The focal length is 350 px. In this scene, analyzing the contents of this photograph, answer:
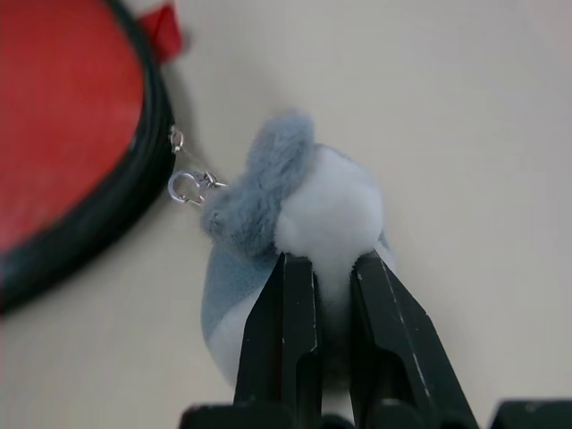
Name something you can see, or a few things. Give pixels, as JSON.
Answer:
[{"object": "small metal ring", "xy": [183, 186]}]

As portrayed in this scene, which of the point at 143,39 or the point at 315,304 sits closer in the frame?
the point at 315,304

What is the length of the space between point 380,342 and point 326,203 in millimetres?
31

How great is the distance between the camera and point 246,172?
0.272ft

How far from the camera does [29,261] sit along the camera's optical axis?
13.3cm

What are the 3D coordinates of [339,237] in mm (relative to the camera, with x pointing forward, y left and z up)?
(77, -13, -5)

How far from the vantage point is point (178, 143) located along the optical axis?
0.172 metres

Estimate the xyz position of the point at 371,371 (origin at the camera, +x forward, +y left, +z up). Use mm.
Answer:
(63, -16, -28)

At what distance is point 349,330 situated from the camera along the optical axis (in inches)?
2.99

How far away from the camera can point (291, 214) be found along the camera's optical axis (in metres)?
0.078

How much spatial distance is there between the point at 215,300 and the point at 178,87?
13.5 centimetres

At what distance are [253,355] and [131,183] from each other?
0.378 feet

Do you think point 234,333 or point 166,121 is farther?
point 166,121

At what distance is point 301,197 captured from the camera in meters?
0.078

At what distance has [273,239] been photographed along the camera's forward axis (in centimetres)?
8.3

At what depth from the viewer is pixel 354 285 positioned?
2.88 inches

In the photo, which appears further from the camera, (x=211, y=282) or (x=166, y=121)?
(x=166, y=121)
